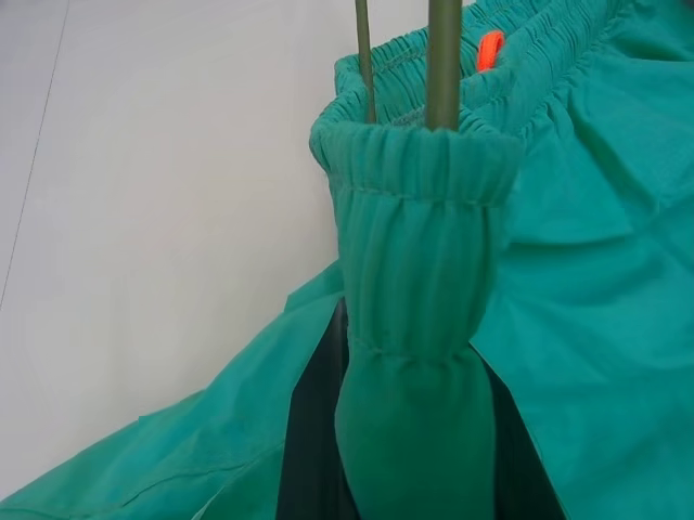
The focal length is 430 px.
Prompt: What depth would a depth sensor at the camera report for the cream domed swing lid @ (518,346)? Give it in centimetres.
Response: No cream domed swing lid visible

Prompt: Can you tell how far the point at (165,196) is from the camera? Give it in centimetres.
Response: About 25.3 cm

